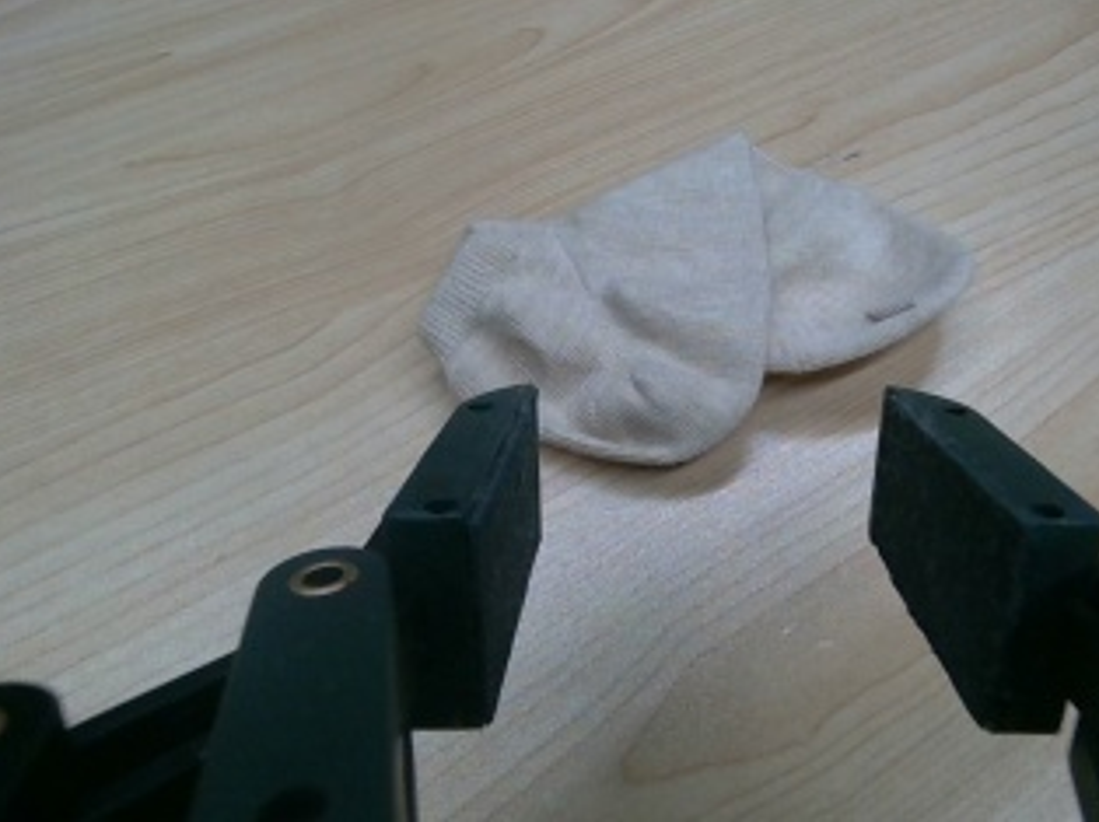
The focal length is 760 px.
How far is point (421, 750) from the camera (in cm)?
13.5
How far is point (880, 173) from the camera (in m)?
0.22
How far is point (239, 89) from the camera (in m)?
0.25
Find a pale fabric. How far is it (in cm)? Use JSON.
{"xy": [733, 271], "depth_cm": 17.8}
